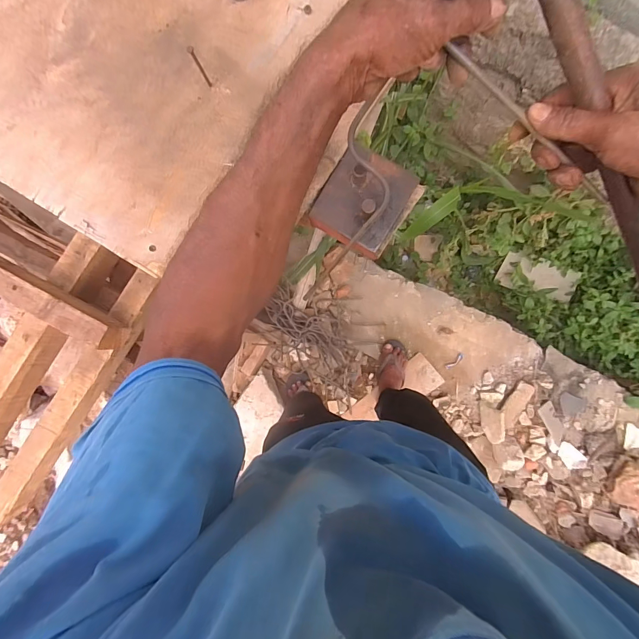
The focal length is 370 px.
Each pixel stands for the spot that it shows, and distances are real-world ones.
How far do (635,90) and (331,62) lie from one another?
0.712 feet

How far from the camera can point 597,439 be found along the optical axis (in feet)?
4.434

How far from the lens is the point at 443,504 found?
0.269 meters

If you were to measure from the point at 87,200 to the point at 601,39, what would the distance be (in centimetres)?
128.4

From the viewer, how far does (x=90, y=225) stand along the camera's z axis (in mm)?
432

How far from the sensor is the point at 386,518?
250 millimetres

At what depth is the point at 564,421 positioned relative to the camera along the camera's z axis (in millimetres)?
1352

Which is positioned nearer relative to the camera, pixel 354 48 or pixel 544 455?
pixel 354 48

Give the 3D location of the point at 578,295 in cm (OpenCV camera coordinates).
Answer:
(115.1, -10.7, 164.6)

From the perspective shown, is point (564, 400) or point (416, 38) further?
point (564, 400)

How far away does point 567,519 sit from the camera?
133.2 centimetres

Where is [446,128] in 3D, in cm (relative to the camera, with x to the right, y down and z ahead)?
(49.5, -74.8, 144.8)

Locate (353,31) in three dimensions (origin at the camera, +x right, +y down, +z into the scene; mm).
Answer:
(21, -183, 235)

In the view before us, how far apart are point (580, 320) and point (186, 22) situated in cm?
173.5

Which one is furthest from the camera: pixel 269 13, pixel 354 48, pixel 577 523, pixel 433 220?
pixel 577 523

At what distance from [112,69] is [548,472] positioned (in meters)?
1.633

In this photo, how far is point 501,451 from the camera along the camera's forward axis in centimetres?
133.8

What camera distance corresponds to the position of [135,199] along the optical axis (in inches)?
17.03

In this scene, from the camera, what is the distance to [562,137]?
0.928ft

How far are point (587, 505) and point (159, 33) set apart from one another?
172.9cm

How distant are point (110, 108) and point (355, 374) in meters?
1.165

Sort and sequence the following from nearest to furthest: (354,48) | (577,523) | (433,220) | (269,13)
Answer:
1. (354,48)
2. (269,13)
3. (433,220)
4. (577,523)

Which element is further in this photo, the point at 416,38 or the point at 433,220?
the point at 433,220
